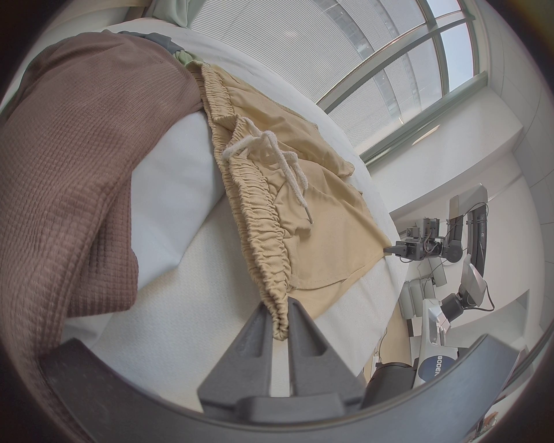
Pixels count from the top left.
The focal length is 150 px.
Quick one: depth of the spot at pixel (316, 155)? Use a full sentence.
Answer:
In camera coordinates, the spot at pixel (316, 155) has a depth of 0.241 m.
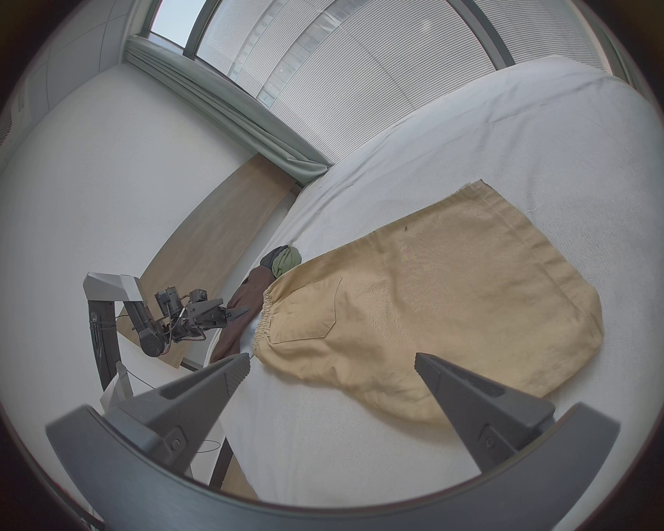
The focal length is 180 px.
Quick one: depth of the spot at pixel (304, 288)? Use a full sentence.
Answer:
In camera coordinates, the spot at pixel (304, 288) has a depth of 0.361 m.
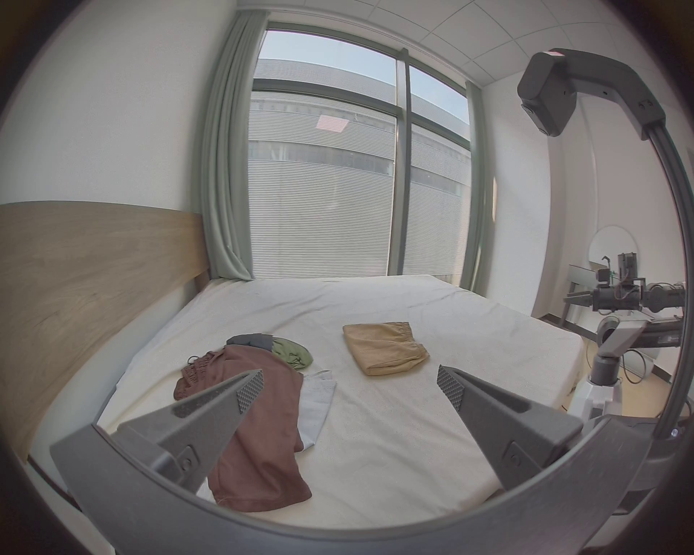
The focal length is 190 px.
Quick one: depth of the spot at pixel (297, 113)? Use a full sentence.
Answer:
In camera coordinates, the spot at pixel (297, 113) has a depth of 1.228 m.
